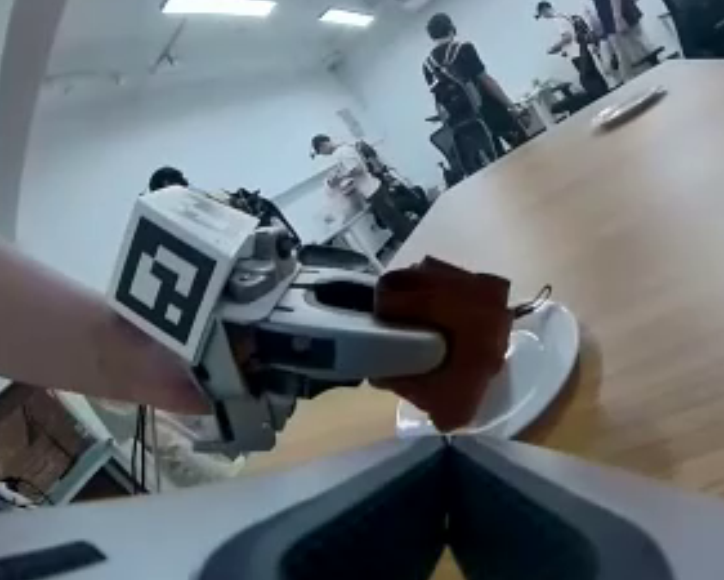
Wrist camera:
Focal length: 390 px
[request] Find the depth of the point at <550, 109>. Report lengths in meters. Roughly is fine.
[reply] Roughly 3.95 m
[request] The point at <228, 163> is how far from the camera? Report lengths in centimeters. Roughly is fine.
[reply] Roughly 393 cm
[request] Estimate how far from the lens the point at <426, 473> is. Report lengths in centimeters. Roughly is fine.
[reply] Roughly 9 cm
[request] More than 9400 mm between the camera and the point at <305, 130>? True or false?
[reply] False
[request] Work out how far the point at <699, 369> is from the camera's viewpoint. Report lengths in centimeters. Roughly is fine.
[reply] Roughly 16 cm
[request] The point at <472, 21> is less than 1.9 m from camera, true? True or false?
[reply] False
